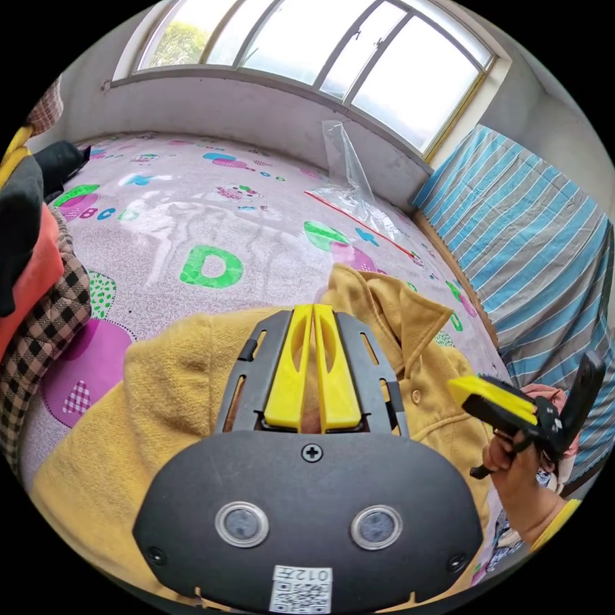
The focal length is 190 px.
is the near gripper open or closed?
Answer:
Closed, or very nearly.
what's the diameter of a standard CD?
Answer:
120 mm
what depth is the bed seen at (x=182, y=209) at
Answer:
298 millimetres
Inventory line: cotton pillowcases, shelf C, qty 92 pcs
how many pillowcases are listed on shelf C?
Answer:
The entry lists 92 pcs.
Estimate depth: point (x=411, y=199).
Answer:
1290 millimetres
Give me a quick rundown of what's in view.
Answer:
A mustard-yellow garment with a collar is spread on a large surface covered in a pale patterned sheet, with a wide window behind it. Blue striped fabric hangs on the right and a pile of clothes or bedding sits on the left. The black and yellow gripper is in front, and a hand on the right holds a similar black and yellow device.
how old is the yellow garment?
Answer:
Can't tell from a photo.
